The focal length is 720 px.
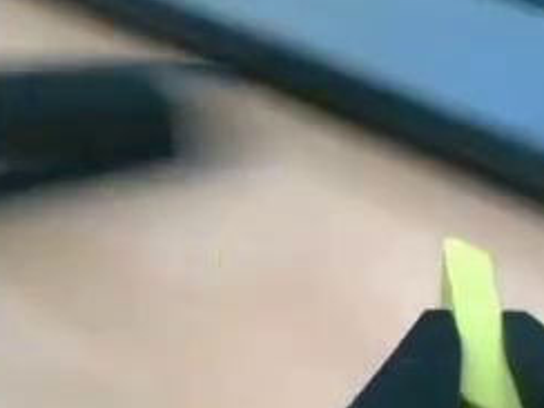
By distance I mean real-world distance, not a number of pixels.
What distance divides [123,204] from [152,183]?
0.052 ft

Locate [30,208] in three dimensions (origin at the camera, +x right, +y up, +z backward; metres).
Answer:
(-0.108, -0.003, -0.354)

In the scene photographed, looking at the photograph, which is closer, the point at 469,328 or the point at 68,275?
the point at 469,328

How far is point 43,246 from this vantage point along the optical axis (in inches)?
13.31

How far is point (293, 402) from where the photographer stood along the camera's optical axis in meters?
0.27

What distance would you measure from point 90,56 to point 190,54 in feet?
0.18

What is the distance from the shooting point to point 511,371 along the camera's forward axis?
8.7 centimetres

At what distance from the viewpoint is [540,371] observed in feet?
0.27

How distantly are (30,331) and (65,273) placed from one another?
0.03 meters

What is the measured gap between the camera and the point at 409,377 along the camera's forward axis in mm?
84

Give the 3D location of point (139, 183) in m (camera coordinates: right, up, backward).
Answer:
(-0.059, 0.009, -0.352)

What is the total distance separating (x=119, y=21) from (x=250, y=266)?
7.69 inches

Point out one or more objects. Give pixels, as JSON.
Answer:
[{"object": "yellow eraser", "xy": [471, 371]}]

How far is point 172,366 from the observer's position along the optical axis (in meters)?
0.29

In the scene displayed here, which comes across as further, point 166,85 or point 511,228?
point 166,85

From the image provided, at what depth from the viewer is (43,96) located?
32.8 cm

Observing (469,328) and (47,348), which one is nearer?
(469,328)

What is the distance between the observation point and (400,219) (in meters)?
0.31
